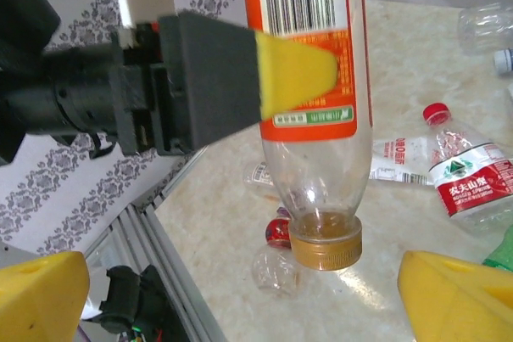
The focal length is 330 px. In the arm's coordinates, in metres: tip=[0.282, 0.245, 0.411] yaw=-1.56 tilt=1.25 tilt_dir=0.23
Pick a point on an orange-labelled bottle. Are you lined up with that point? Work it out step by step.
Orange-labelled bottle: at (316, 172)
Where the gripper would land, going straight down: below the image
Gap right in the image ~ 0.010 m
Gap up in the image ~ 0.063 m
Image right, in the arm's axes = (cos(yaw), sin(yaw)) = (cos(-1.56), sin(-1.56)) = (0.011, -1.000)
Image up, in the arm's axes = (-sin(yaw), cos(yaw)) = (1.000, 0.011)
Move = gap right * image right + gap up * image up = 0.010 * (0.011, -1.000) + 0.063 * (1.000, 0.011) = (0.063, -0.009) m
New position = tip + move = (0.282, 0.245) + (0.063, -0.009) = (0.345, 0.236) m
Length of the move = sqrt(0.063**2 + (-0.009)**2) = 0.064 m
Lined up (within 0.02 m)? 0.064 >= 0.02, so no
